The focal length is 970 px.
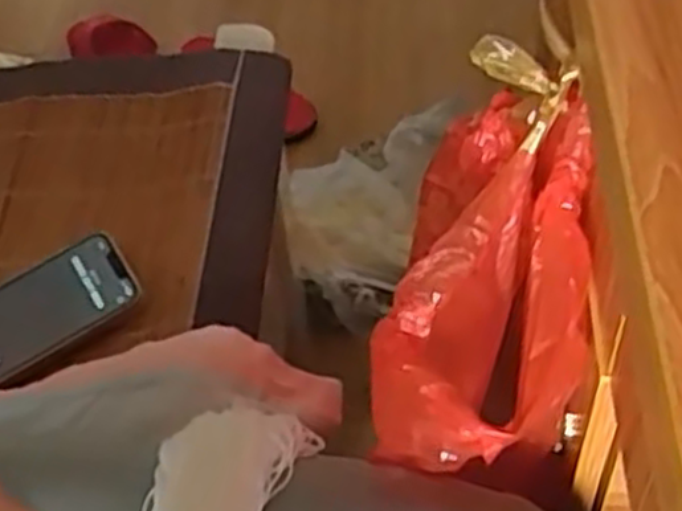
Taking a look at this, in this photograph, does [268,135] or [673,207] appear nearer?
[673,207]

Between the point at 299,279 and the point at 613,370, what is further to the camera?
the point at 299,279

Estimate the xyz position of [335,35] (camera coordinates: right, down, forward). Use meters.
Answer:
(-0.010, -0.410, 1.809)

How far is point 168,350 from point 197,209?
158mm

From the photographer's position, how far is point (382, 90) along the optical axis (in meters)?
1.791

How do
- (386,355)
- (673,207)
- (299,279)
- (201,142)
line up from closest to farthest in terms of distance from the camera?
(673,207) → (386,355) → (201,142) → (299,279)

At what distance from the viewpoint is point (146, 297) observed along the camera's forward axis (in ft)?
2.099

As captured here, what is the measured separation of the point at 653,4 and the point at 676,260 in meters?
0.099

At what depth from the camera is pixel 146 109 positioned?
0.744 m

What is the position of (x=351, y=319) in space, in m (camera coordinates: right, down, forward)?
(0.011, 0.066, 1.004)

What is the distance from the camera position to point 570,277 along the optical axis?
411mm

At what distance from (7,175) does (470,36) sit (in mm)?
1202

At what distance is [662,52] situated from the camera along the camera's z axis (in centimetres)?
26.5

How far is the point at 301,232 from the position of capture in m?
1.055

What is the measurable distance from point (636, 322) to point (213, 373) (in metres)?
0.246

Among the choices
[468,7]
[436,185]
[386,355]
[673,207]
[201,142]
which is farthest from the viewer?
[468,7]

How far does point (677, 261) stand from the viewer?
216 millimetres

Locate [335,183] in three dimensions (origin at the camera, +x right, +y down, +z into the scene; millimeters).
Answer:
(-7, -88, 1183)

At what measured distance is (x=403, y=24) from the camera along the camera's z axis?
69.80 inches

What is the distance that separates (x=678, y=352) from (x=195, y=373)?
0.373m

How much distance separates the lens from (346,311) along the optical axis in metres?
1.008

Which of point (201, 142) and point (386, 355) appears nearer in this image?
point (386, 355)

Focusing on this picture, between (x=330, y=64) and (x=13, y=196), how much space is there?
3.778 ft
